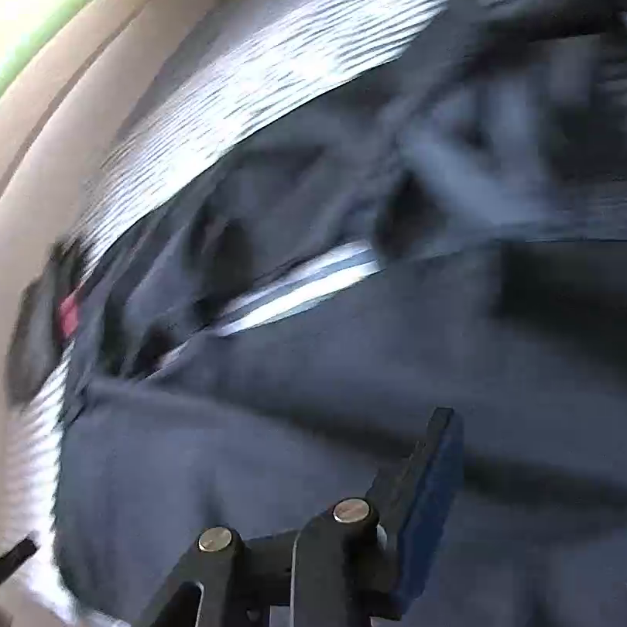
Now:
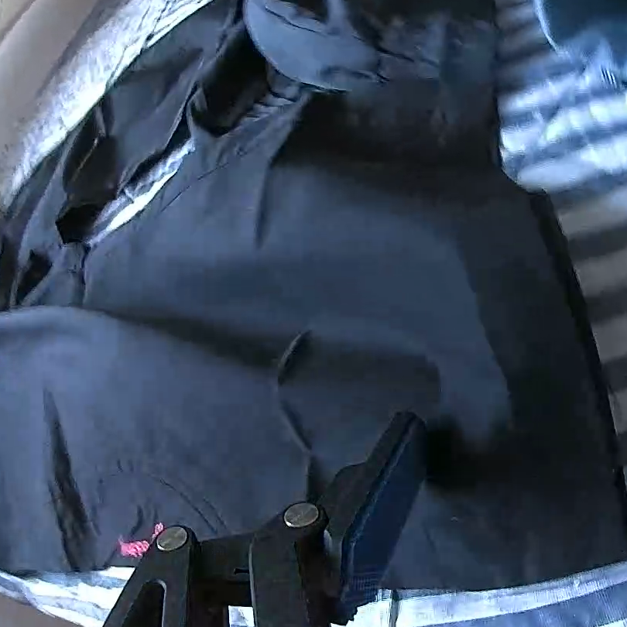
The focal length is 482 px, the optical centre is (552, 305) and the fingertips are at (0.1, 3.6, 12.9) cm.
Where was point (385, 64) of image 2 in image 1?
[559, 227]
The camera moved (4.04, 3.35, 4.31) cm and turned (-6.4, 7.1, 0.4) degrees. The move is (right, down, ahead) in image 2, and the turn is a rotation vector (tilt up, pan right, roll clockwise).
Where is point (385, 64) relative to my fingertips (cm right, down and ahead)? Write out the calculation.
In image 1: (559, 227)
Lens distortion: too large to triangulate
Depth by eye: about 16.8 cm
Right of the camera: about -6.8 cm
Down from the camera: about -9.7 cm
From the fingertips = (right, down, depth) - fingertips = (-6.8, -9.7, 16.8) - (0.1, 3.6, 12.9) = (-6.9, -13.3, 3.9) cm
Is that point where the fingertips would close? no
